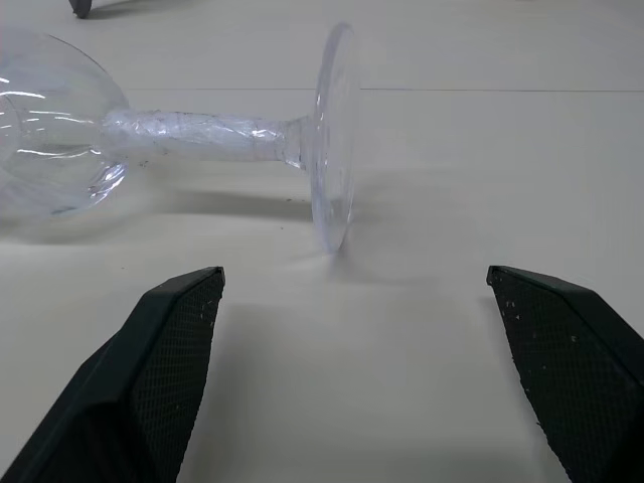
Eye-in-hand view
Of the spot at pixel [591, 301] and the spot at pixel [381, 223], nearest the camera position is the spot at pixel [591, 301].
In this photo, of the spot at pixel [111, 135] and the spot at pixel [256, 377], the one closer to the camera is the spot at pixel [256, 377].
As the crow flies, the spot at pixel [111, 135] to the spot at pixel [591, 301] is 5 in.
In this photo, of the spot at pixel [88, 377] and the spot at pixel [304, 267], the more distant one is the spot at pixel [304, 267].
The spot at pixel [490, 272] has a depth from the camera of 4 in.
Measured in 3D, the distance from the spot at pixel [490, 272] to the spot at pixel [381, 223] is 2 in.
